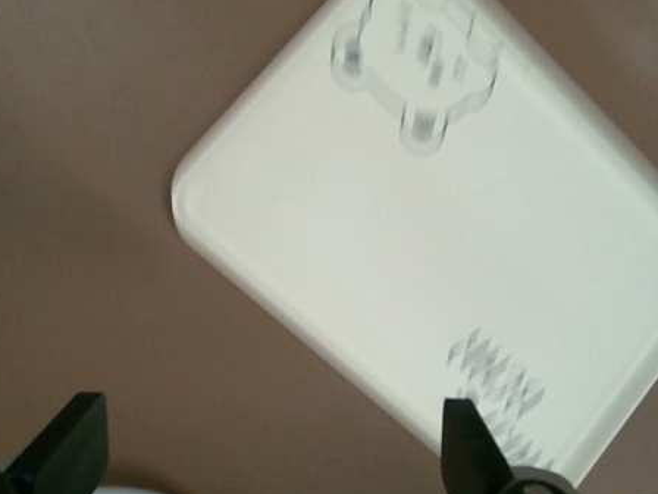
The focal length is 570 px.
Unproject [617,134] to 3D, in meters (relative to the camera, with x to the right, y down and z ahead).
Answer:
(0.222, -0.087, 0.438)

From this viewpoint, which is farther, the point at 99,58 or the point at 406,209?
the point at 406,209

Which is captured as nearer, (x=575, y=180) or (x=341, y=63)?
(x=341, y=63)

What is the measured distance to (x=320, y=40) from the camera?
0.382 metres

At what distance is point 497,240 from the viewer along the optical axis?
1.381 feet

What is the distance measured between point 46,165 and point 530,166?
1.106ft

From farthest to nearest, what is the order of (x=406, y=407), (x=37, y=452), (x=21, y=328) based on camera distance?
(x=406, y=407)
(x=21, y=328)
(x=37, y=452)

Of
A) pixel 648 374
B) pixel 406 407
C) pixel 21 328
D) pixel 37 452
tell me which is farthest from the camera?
pixel 648 374

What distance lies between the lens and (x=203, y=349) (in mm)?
383

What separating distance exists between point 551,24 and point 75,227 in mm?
371

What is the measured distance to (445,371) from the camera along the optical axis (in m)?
0.418

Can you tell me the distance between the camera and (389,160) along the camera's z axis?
39.9 centimetres

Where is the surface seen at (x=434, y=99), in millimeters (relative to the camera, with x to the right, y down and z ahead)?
(75, -106, 403)

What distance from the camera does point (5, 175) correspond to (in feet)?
1.143

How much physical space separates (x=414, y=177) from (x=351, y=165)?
0.154ft

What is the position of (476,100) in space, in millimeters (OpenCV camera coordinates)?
(107, -106, 410)

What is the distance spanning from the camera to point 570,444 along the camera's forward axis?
44.6cm

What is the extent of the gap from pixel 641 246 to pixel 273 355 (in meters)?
0.296

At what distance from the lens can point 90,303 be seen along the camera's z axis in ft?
1.197

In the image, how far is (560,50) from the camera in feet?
1.396

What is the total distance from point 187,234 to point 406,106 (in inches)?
6.90

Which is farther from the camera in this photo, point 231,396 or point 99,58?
point 231,396

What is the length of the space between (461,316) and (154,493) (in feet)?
0.793
